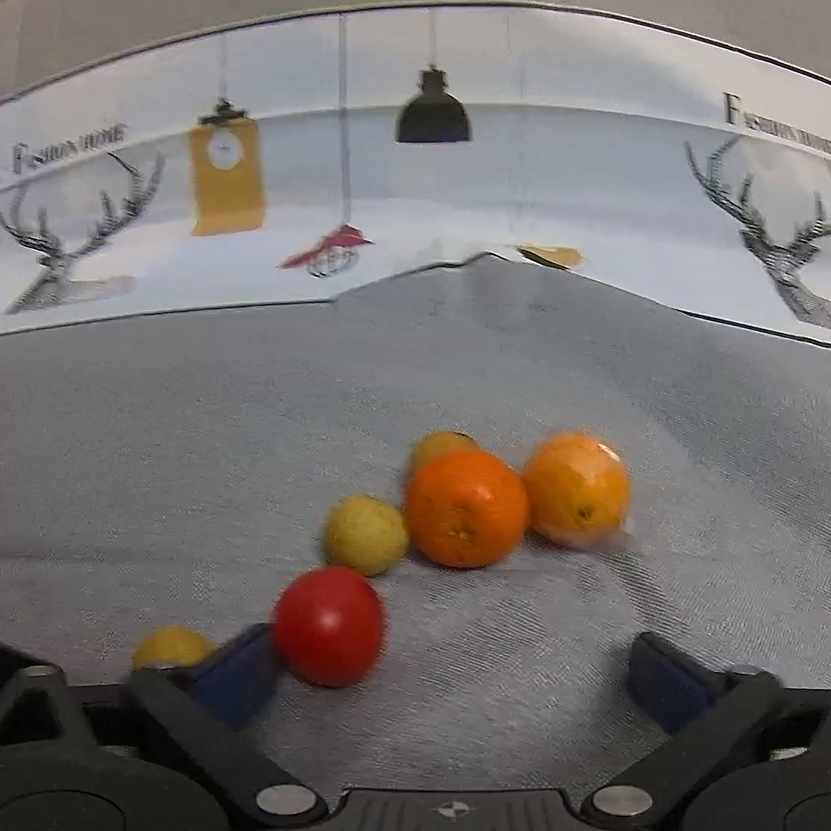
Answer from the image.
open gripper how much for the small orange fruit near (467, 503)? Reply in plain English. 37 mm
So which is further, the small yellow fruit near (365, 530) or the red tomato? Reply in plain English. The small yellow fruit.
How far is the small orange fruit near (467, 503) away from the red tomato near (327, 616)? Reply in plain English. 54 mm or so.
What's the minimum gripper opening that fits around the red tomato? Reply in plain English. About 28 mm, judging by the image.
